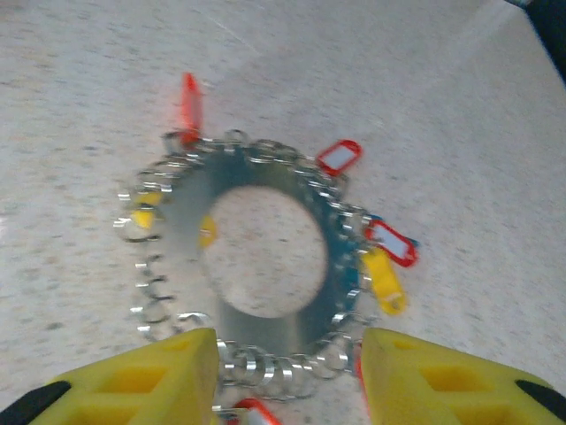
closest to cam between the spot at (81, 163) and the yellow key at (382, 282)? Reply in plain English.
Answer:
the spot at (81, 163)
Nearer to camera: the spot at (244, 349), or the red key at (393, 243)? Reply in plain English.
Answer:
The spot at (244, 349), it seems.
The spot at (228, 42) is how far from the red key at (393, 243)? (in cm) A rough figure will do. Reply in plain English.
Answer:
My estimate is 21cm.
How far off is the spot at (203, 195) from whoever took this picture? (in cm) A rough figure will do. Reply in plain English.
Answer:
I'd estimate 22cm.
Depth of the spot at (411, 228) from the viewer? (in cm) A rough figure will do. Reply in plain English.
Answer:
The camera is 28cm from the spot at (411, 228).
